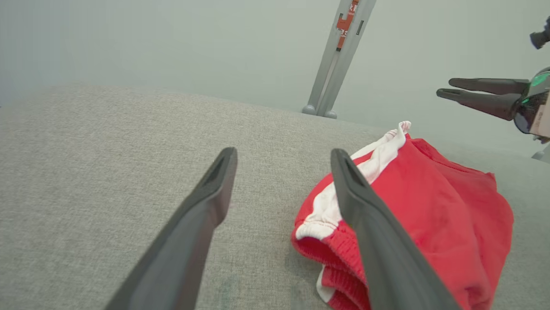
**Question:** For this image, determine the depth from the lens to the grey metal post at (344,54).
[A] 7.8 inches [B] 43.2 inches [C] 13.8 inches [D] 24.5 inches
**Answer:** [D]

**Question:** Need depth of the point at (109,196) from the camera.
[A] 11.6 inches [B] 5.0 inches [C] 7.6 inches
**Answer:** [C]

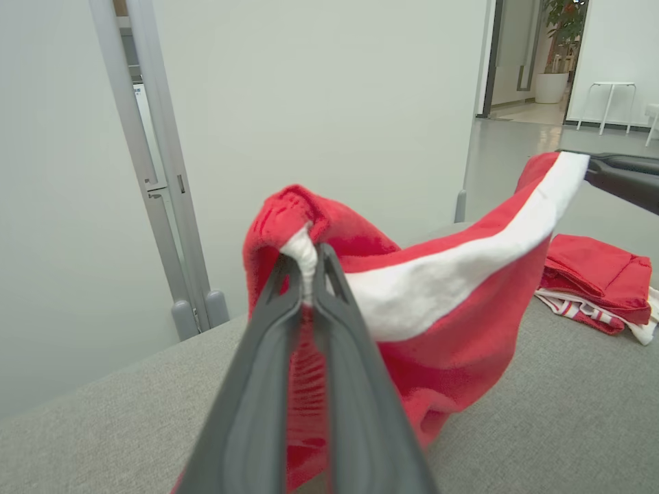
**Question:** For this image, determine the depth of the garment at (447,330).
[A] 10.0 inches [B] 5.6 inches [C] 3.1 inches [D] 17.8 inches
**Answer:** [B]

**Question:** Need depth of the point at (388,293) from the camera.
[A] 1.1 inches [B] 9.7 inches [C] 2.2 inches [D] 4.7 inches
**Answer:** [D]

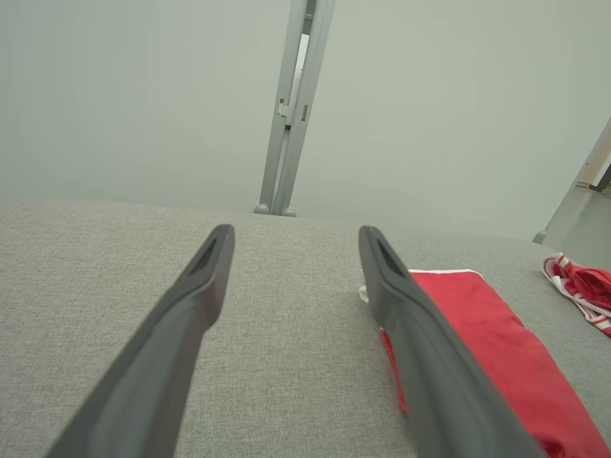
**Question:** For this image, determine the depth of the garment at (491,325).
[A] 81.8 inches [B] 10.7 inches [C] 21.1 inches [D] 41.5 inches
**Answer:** [B]

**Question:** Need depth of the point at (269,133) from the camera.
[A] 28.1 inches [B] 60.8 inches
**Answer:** [A]

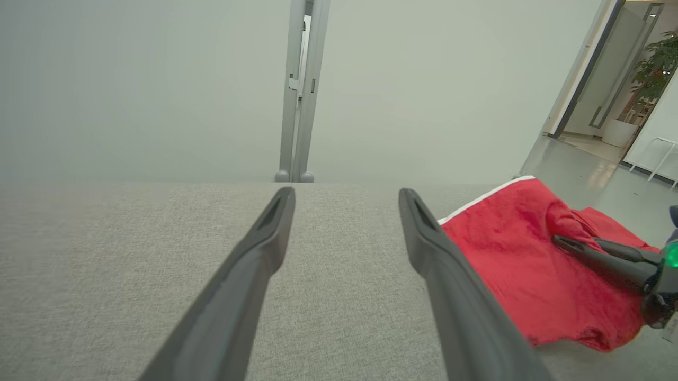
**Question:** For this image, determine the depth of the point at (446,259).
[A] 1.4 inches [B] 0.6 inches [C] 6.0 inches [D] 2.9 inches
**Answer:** [D]

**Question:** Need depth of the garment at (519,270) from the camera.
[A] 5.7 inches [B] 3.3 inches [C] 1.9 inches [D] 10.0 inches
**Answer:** [D]

